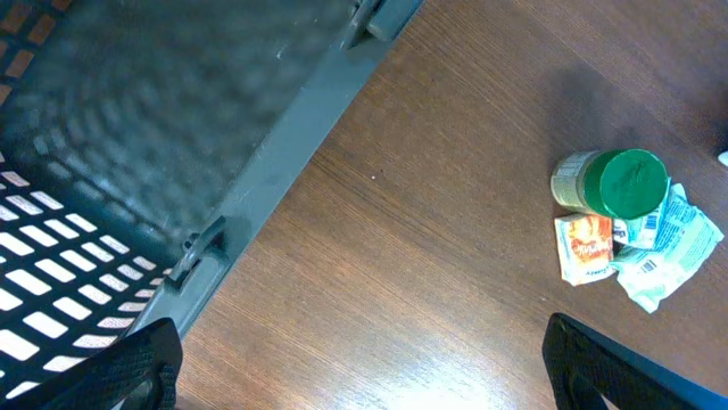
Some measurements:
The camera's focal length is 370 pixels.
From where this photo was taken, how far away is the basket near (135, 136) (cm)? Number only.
35.8
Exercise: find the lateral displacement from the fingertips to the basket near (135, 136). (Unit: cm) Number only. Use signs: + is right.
-22.4
